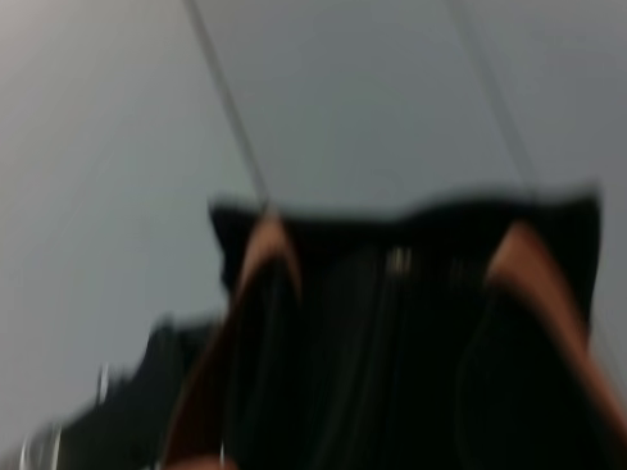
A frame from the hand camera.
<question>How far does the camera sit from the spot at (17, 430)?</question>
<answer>73.0 cm.</answer>
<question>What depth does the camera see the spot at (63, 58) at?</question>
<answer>74.8 cm.</answer>
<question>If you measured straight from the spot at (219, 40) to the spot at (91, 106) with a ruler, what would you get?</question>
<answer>14.0 cm.</answer>
